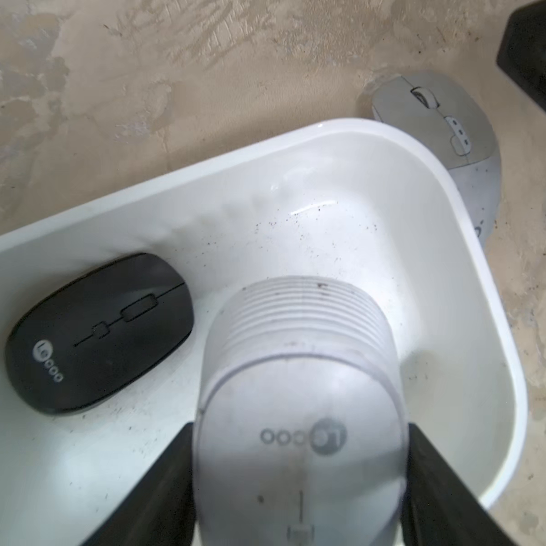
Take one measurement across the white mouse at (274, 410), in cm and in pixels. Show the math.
Actual size ≈ 5.1 cm
Edge pixels: (197, 410), (406, 410)
Size in the image = 406 - 197 = 209 px
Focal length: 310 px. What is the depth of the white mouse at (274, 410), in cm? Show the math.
Distance from the camera = focal length * actual size / size in the image = 310 * 5.1 / 209 = 7.6 cm
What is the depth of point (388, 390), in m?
0.075
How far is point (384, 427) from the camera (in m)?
0.073
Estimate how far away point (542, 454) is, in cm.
18.9
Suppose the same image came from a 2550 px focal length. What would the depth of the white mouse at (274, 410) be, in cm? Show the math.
Distance from the camera = focal length * actual size / size in the image = 2550 * 5.1 / 209 = 62.2 cm
